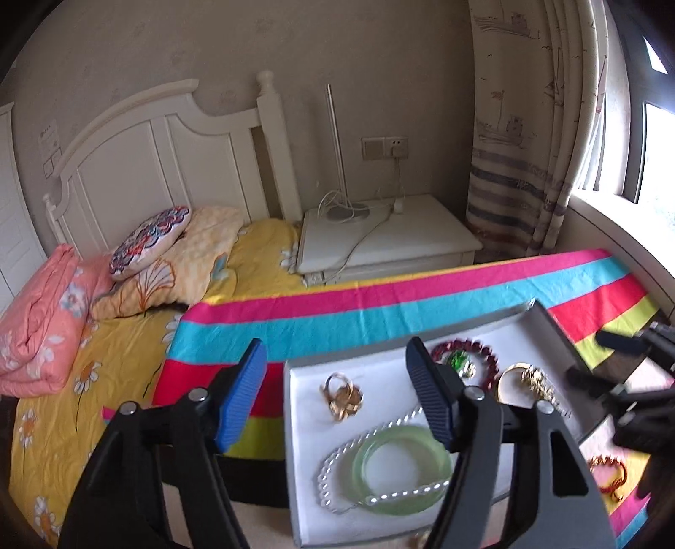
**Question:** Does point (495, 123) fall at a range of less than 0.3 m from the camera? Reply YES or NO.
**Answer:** NO

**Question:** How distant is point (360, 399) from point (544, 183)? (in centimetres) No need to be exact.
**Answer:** 72

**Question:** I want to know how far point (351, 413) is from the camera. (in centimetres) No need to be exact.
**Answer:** 20

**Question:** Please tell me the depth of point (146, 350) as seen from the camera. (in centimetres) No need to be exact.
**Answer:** 51

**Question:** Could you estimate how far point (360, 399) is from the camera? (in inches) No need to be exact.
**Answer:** 8

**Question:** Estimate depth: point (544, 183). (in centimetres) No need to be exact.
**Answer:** 51

